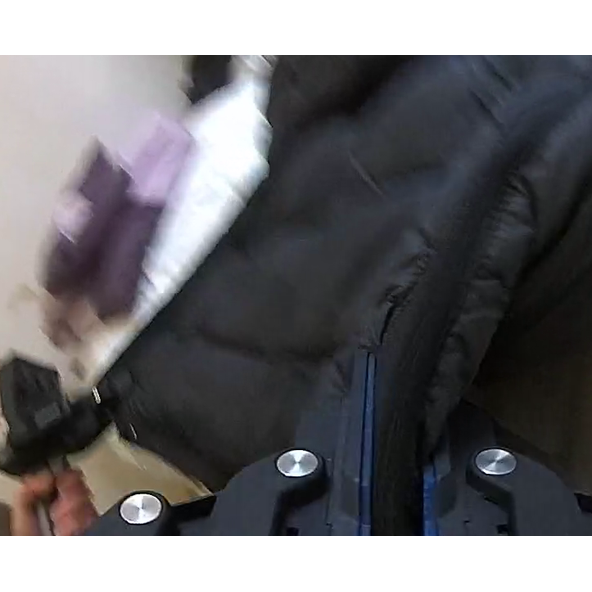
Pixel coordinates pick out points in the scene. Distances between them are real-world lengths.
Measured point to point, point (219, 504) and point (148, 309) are 63.6 cm apart.
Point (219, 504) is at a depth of 7.6 cm.
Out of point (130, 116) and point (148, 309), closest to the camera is point (148, 309).
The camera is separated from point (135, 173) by 75.4 cm.
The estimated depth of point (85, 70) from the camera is 105.7 cm.
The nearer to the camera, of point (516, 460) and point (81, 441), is point (516, 460).
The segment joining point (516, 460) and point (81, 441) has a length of 44.9 cm.
